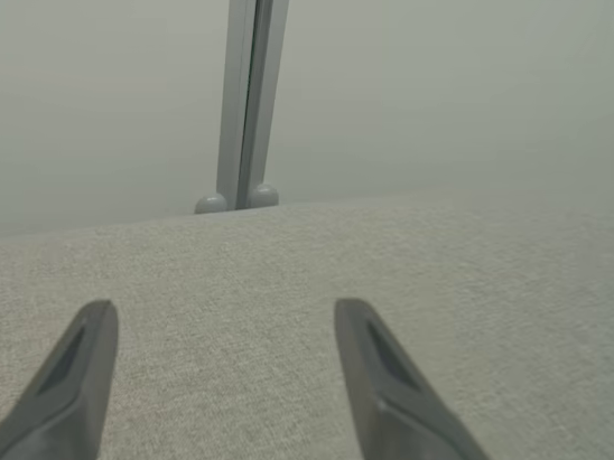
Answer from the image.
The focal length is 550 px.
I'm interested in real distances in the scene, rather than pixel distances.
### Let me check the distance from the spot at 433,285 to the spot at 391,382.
Roughly 20.3 centimeters.

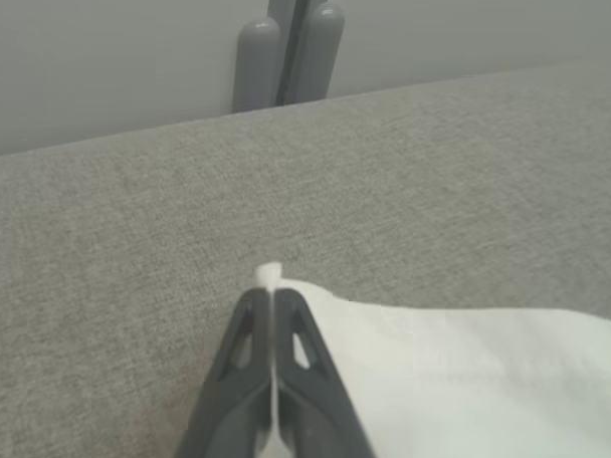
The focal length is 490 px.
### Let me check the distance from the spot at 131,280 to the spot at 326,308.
Roughly 5.2 centimeters.

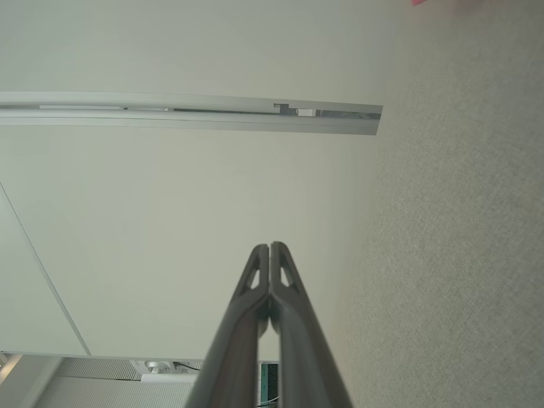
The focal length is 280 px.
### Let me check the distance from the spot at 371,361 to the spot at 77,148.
Roughly 68.6 centimeters.

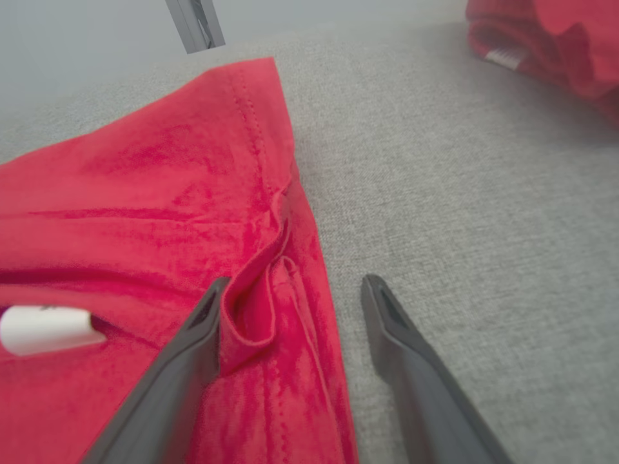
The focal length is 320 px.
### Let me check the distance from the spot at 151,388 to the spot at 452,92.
Roughly 17.1 centimeters.

